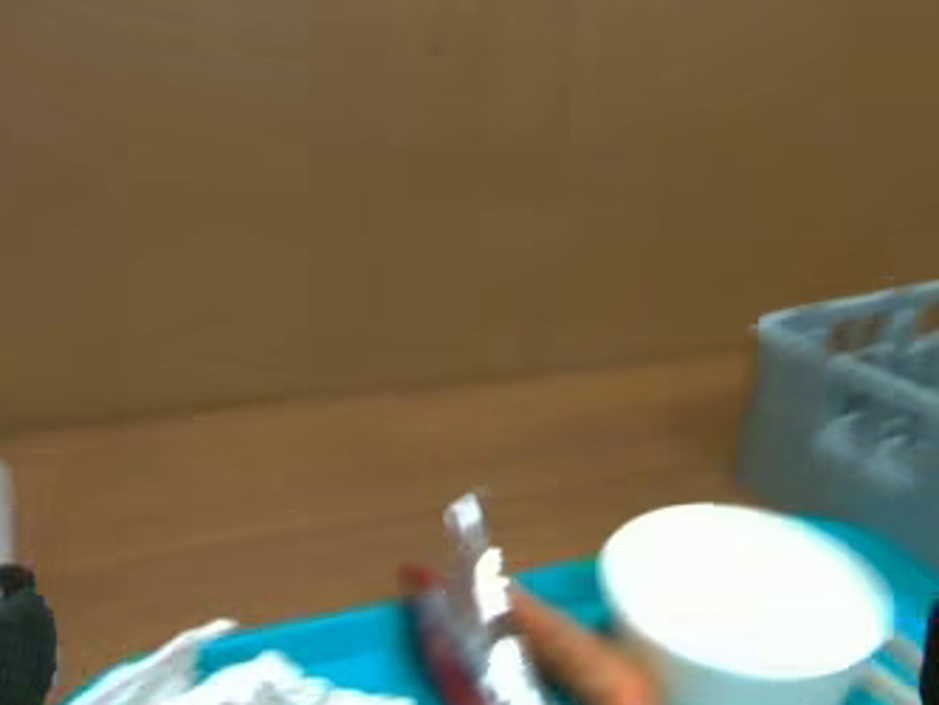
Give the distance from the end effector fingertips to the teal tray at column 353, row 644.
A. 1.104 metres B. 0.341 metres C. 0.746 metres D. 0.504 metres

B.

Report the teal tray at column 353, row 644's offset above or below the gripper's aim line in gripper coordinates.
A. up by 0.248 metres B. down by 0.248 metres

B.

